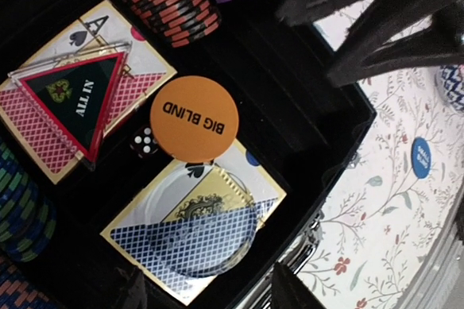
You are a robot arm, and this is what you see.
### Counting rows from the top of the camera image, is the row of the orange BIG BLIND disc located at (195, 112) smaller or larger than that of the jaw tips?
The row number is smaller for the orange BIG BLIND disc located at (195, 112).

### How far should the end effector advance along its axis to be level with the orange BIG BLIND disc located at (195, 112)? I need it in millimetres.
The orange BIG BLIND disc located at (195, 112): 75 mm.

